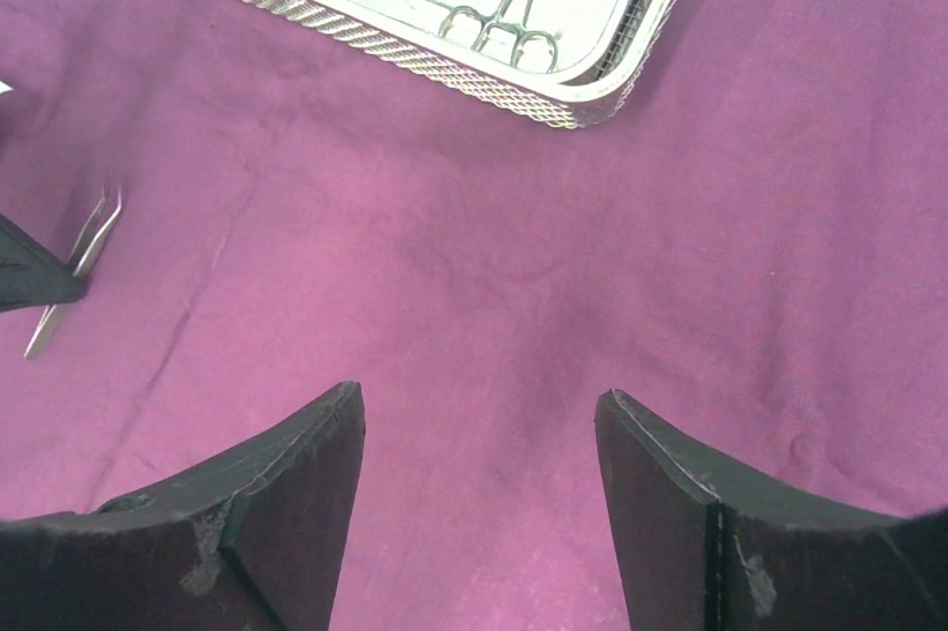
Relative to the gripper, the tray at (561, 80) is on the right.
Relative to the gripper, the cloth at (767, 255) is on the right.
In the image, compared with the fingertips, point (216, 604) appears lower.
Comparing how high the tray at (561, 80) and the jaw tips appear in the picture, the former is higher.
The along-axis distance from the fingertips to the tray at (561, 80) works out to 6 inches.
